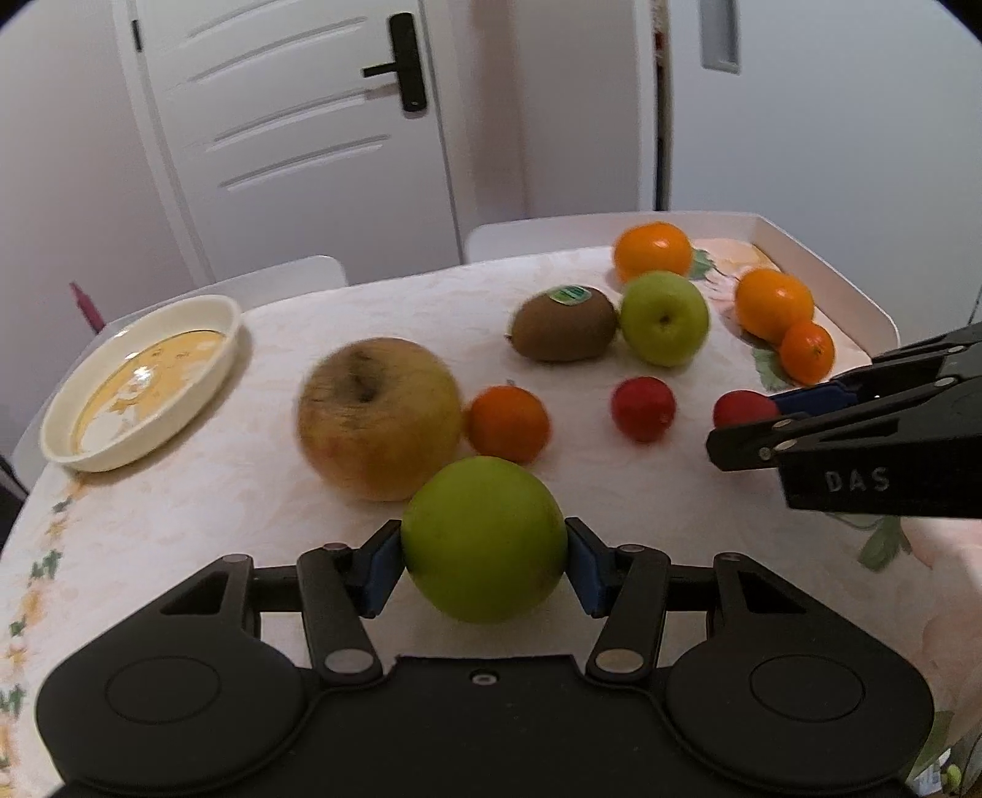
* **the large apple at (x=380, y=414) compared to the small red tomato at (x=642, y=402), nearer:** the large apple
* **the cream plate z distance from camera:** 31cm
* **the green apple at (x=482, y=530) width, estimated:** 5cm
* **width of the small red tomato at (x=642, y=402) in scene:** 3cm
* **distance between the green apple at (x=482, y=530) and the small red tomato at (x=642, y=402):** 12cm
